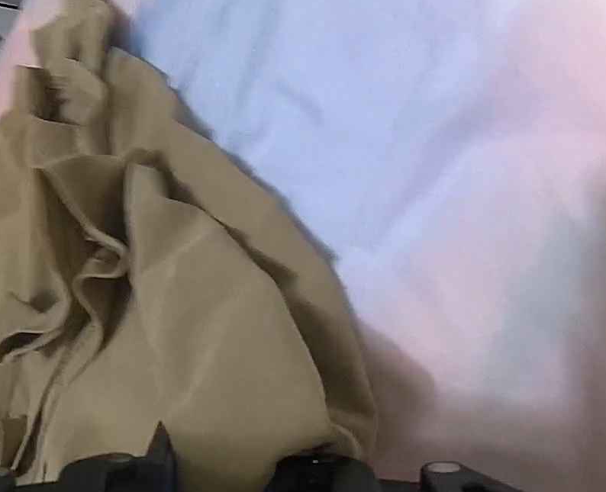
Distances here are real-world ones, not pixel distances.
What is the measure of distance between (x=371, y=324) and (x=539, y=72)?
77 millimetres

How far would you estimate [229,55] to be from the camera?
0.22 metres

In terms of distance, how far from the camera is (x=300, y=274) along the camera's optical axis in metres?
0.16

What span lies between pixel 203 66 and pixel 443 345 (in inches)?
6.44

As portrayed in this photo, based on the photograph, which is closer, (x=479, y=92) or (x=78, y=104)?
(x=479, y=92)

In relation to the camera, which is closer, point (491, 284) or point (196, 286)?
point (491, 284)

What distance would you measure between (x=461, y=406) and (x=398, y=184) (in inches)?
2.33

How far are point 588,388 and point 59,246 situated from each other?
20.0 centimetres

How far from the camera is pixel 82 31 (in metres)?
0.30

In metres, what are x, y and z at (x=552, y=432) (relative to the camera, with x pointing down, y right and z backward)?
(0.037, 0.053, -0.105)

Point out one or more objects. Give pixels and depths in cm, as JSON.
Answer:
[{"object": "sheet", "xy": [508, 131], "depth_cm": 12.7}]

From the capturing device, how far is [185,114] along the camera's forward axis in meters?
0.24

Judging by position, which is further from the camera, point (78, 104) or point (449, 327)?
point (78, 104)

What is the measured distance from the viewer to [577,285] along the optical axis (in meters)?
0.11

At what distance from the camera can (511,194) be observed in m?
0.12

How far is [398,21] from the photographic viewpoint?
0.16 m

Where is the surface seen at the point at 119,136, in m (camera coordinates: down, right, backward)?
(-0.053, -0.086, -0.257)

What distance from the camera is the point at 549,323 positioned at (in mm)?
112
